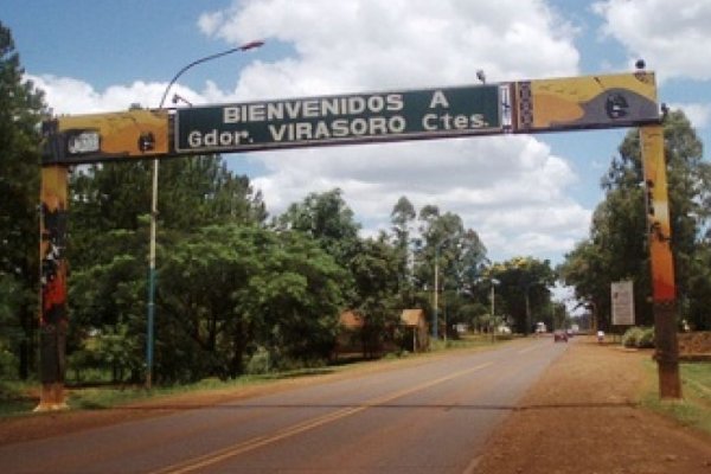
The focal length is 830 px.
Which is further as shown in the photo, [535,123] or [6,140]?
[6,140]

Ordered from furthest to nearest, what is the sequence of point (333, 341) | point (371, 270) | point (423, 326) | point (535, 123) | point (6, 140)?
point (423, 326), point (371, 270), point (333, 341), point (6, 140), point (535, 123)

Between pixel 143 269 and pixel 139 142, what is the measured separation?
15525mm

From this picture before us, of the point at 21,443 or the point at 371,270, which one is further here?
the point at 371,270

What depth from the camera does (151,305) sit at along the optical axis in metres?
25.0

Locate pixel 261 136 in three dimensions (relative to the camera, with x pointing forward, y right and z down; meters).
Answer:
(18.77, -2.13, -2.26)

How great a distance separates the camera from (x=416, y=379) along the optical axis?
92.0 feet

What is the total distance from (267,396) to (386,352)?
125 feet

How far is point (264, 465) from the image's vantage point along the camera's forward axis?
1016cm

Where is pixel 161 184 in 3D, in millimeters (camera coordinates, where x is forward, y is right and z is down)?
(46188, -10769, -2931)

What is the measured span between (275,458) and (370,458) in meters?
1.23

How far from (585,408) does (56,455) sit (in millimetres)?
10354

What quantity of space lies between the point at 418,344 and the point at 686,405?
51300 mm

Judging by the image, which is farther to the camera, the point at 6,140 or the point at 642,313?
the point at 642,313

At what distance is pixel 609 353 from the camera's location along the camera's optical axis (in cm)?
4744

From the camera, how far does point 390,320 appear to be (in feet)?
185

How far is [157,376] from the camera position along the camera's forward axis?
3553 cm

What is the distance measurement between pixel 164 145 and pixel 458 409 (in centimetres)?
895

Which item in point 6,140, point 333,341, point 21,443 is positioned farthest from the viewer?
point 333,341

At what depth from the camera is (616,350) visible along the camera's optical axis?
53.5 meters

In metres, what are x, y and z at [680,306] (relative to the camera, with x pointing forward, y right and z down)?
(48.03, 18.80, 4.01)

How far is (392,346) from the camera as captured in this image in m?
60.8

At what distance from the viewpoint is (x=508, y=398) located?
1998 cm
